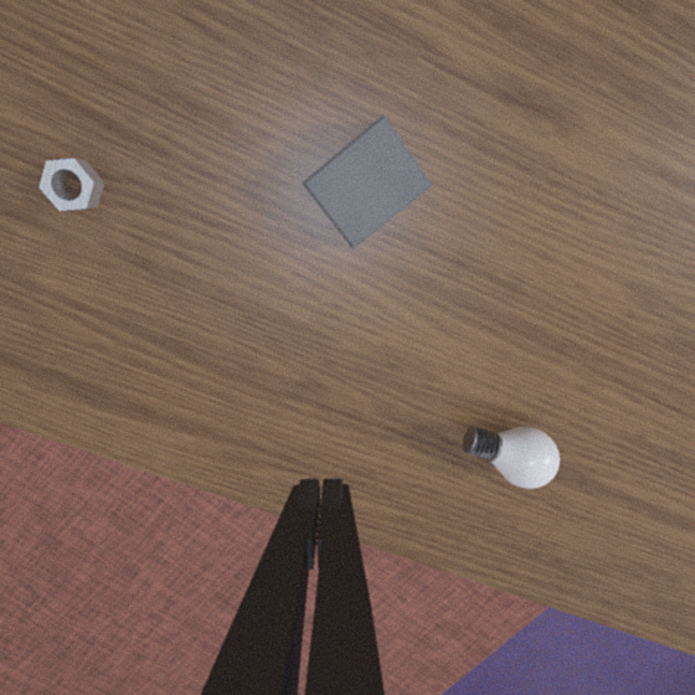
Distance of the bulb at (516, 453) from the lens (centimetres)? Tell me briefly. 22.4 cm.
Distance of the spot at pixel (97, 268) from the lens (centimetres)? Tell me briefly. 21.4 cm.
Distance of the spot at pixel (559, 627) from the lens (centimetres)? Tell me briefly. 131.1 cm.
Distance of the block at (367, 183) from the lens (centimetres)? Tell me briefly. 18.8 cm.
